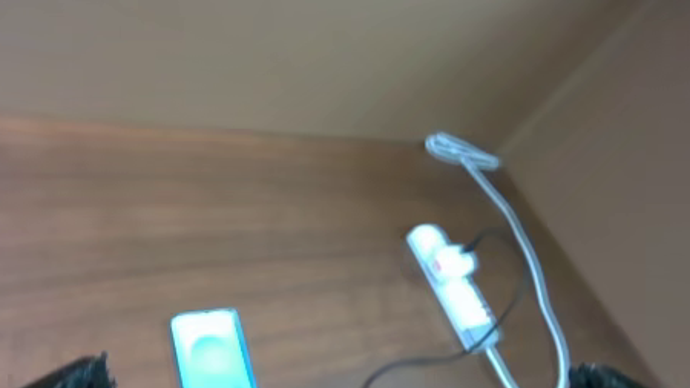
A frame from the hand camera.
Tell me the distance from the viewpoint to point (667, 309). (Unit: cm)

86.0

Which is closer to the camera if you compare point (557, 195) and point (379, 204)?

point (379, 204)

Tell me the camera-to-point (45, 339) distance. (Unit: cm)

44.1

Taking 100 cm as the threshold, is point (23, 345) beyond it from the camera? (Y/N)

N

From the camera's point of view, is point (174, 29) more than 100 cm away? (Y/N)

N

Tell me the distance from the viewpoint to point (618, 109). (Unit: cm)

92.4

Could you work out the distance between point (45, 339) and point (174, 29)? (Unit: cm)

35.7

